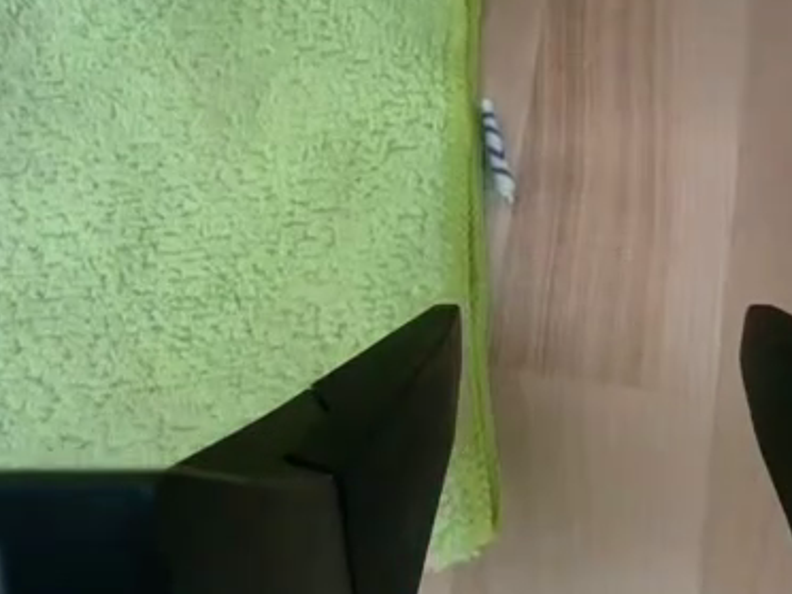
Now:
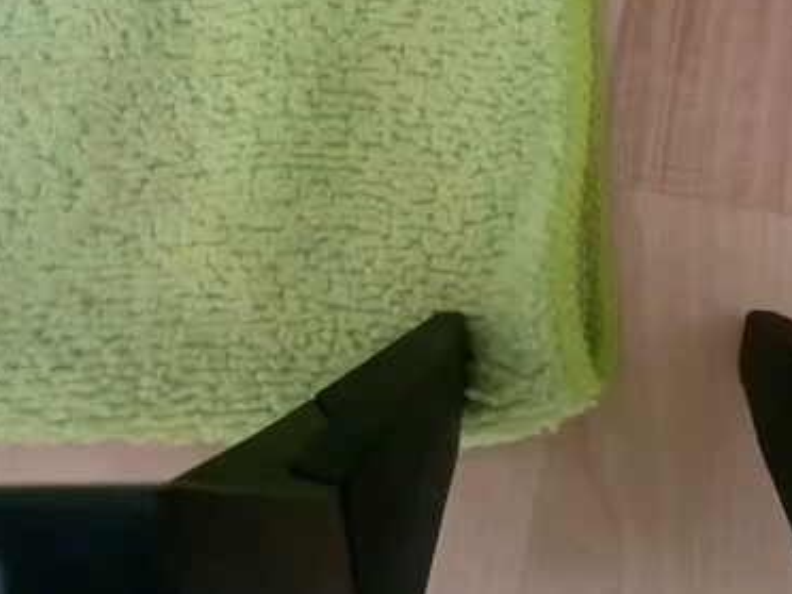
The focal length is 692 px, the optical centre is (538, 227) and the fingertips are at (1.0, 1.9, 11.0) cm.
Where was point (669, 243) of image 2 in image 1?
[547, 412]
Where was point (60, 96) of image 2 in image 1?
[50, 328]
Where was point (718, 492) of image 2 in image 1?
out of view
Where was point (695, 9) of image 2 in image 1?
[566, 225]
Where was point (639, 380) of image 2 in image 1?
[522, 533]
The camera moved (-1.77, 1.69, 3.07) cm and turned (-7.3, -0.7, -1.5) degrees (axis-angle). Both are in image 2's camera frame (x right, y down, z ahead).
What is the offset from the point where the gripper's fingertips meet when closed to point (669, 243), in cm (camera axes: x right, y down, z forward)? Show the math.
In image 1: (547, 412)
Lens distortion: small
With the camera's turn undone = (547, 412) rotated by (7.3, 0.7, 1.5) degrees = (552, 320)
Parallax in x = 552 - 669 = -117 px
Pixels from centre = 552 - 538 = 14 px
Depth = (focal length · move right - pixels from centre · move ahead) / parallax = (692 · (-1.77) - 14 · 3.07) / (-117) = (-1224.84 - 42.98) / (-117) = -1267.82 / (-117) = 10.8 cm
Right of the camera = (x - centre x) · depth / focal length = (669 - 538) · 10.8 / 692 = 2.0 cm
Down from the camera = (y - centre y) · depth / focal length = (243 - 227) · 10.8 / 692 = 0.2 cm
Offset = (right, down, depth) - fingertips = (2.0, 0.2, 10.8) - (1.0, 1.9, 11.0) = (1.0, -1.7, -0.2) cm
Between the fingers? maybe
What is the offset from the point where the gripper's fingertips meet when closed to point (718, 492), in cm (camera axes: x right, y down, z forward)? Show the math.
In image 1: out of view, so can't triangulate
Depth by eye ≈ 10.6 cm
Right of the camera = (x - centre x) · depth / focal length = (718 - 538) · 10.6 / 692 = 2.8 cm
Down from the camera = (y - centre y) · depth / focal length = (492 - 227) · 10.6 / 692 = 4.1 cm
Offset = (right, down, depth) - fingertips = (2.8, 4.1, 10.6) - (1.0, 1.9, 11.0) = (1.8, 2.2, -0.4) cm
Between the fingers? no
